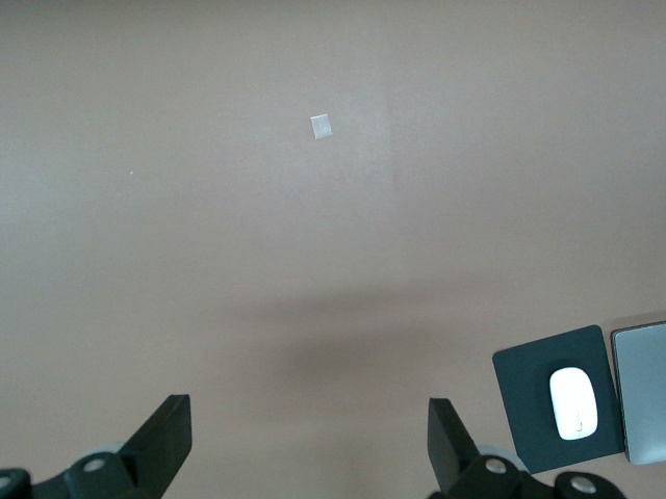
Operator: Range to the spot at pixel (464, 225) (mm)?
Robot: 569 millimetres.
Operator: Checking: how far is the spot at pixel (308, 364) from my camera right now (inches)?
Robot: 23.7 inches.
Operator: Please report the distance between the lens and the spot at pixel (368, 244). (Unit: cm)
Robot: 57.8 centimetres.
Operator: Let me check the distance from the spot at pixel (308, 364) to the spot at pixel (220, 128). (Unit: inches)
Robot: 14.3 inches.
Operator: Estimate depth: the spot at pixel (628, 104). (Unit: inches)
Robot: 21.3 inches.
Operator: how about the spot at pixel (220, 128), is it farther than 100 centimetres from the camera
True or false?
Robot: False.
